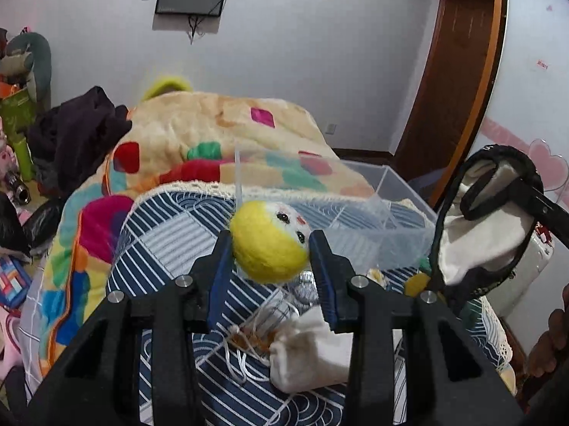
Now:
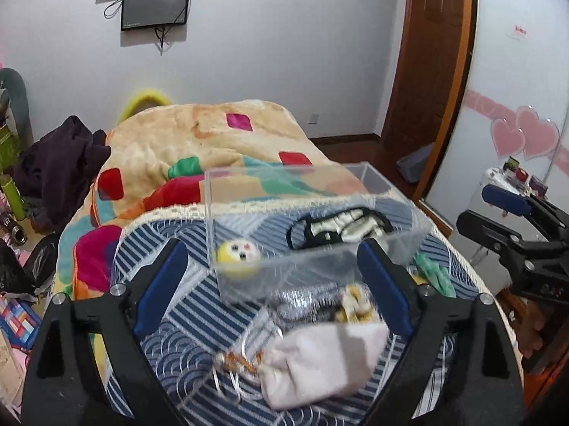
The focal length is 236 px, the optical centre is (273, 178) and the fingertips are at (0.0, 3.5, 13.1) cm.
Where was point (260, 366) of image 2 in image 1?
[273, 345]
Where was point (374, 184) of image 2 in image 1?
[393, 188]
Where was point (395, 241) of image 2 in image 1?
[407, 240]
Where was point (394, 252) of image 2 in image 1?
[405, 252]
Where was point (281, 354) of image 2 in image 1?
[297, 332]
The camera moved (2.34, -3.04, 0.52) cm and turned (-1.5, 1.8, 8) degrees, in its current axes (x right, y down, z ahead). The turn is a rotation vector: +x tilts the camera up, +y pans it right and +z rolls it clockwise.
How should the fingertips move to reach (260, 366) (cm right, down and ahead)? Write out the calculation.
Same point in image 1: (273, 345)
Lens distortion: too large to triangulate
Estimated depth: about 14.4 cm
Right of the camera: about -1.0 cm
Down from the camera: about 15.1 cm
From the fingertips = (right, down, depth) - fingertips = (-1.0, 15.1, 14.4) - (0.0, 3.5, 13.1) = (-1.0, 11.6, 1.3) cm
Is that point where the fingertips would close? no
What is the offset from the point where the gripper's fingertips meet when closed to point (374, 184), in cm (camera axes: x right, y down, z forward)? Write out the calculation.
Same point in image 1: (393, 188)
Lens distortion: too large to triangulate
Estimated depth: about 34.6 cm
Right of the camera: about 15.9 cm
Down from the camera: about 0.9 cm
From the fingertips = (right, down, depth) - fingertips = (15.9, 0.9, 34.6) - (0.0, 3.5, 13.1) = (15.9, -2.6, 21.5) cm
Is that point where the fingertips would close? no
